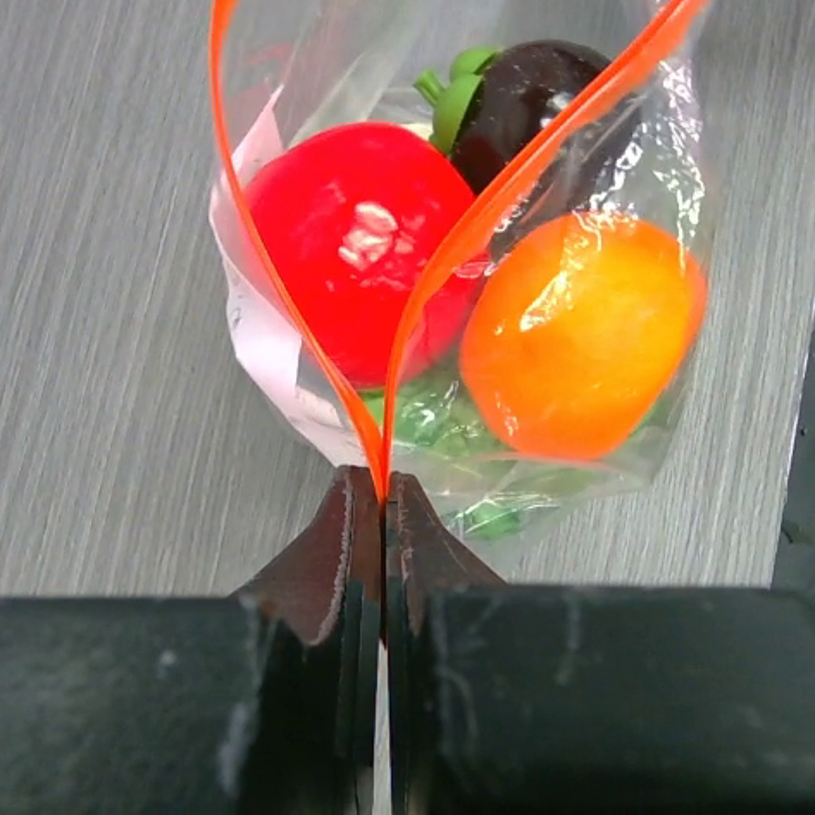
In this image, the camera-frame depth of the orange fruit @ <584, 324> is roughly 7.2 inches.
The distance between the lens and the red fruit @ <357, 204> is 7.4 inches.
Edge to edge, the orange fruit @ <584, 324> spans 2.3 inches.
